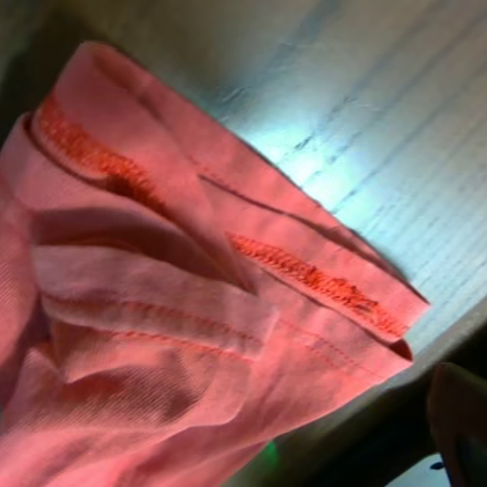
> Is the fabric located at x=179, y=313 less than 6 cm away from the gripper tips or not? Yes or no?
Yes.
